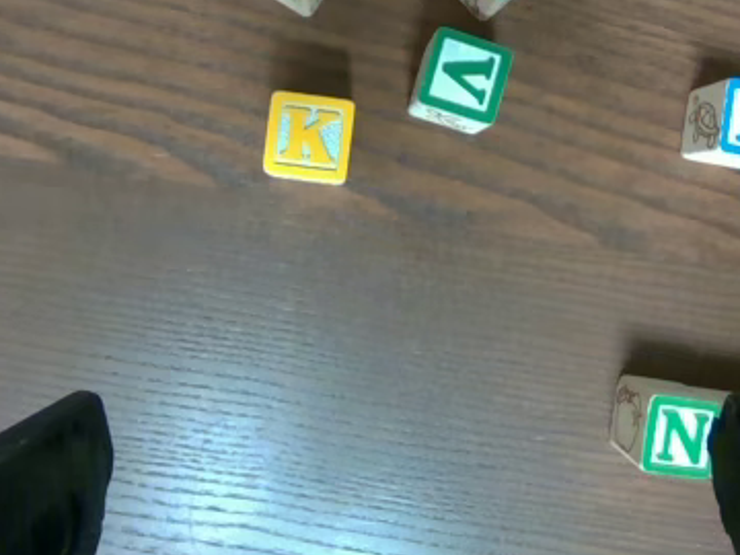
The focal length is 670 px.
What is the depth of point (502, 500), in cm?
27.7
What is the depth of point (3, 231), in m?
0.257
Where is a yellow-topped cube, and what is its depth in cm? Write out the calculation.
Position in the image: (311, 120)
Edges: (303, 179), (314, 97)
Apparent size = √((314 - 303)² + (179 - 97)²) = 83 px
Physical size ≈ 3.0 cm
Depth = focal length × physical size / apparent size = 670 × 3.0 / 83 = 24.2 cm
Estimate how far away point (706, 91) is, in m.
0.275
